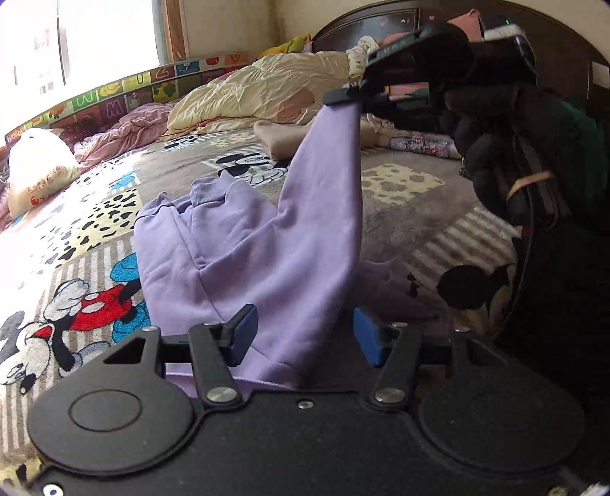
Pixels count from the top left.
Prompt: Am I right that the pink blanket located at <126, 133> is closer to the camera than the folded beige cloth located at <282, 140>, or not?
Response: No.

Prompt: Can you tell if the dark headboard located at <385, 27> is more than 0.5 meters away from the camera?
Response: Yes.

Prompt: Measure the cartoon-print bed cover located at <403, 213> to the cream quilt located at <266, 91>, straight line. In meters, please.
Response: Approx. 0.835 meters.

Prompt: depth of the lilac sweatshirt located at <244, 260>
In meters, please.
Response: Approx. 0.262 meters.

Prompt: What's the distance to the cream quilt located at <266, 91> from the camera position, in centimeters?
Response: Approx. 94.2 centimeters.

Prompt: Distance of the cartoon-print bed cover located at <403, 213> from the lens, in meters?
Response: Approx. 0.360 meters.

